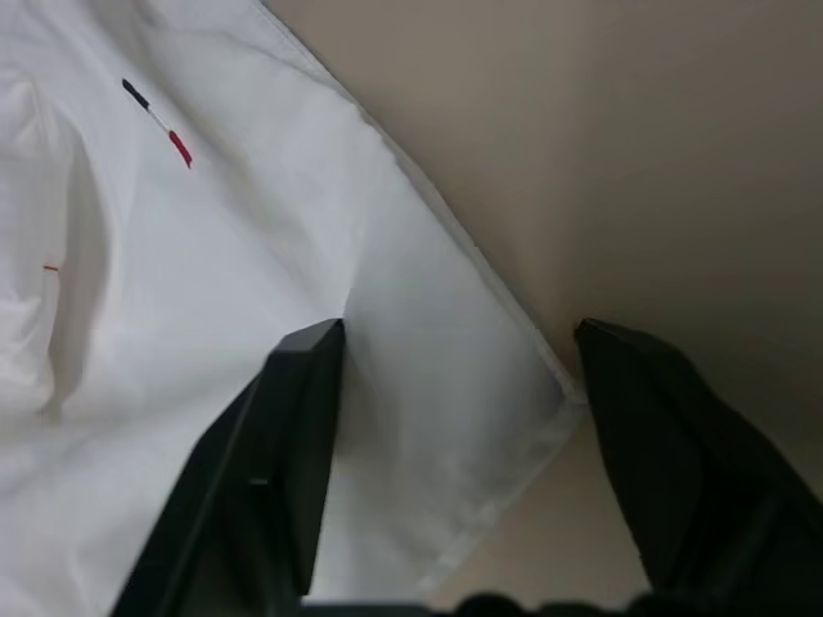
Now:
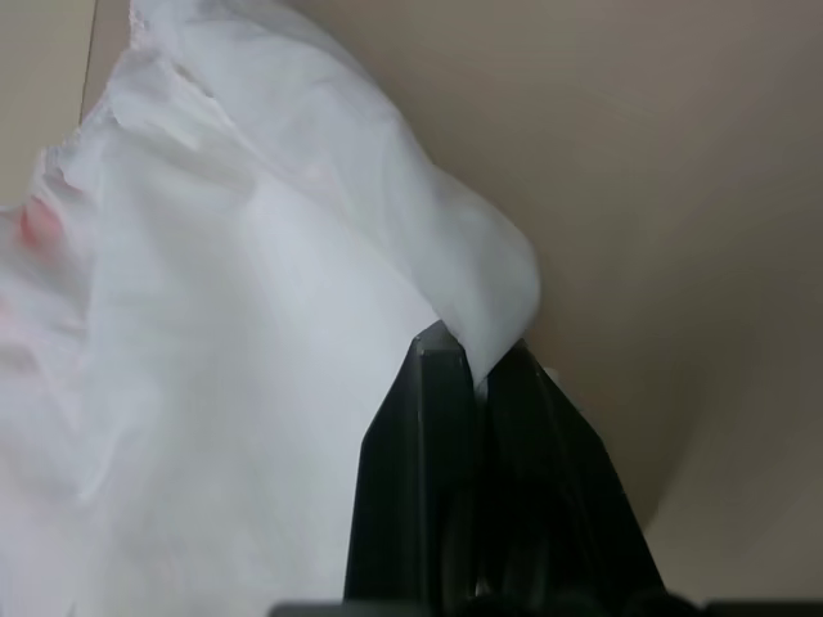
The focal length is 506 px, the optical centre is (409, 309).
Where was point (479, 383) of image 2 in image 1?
moved
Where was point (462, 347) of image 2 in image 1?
moved
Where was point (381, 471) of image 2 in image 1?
on the gripper
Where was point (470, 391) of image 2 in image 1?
on the gripper
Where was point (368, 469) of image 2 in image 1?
on the gripper
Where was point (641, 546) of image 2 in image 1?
on the gripper
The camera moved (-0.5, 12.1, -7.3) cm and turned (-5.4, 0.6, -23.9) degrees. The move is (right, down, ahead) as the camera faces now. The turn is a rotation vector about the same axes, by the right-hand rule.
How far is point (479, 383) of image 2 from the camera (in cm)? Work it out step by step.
In image 1: it moved, so can't triangulate
Depth ≈ 6.7 cm
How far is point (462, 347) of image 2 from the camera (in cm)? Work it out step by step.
In image 1: it moved, so can't triangulate
Depth ≈ 7.0 cm
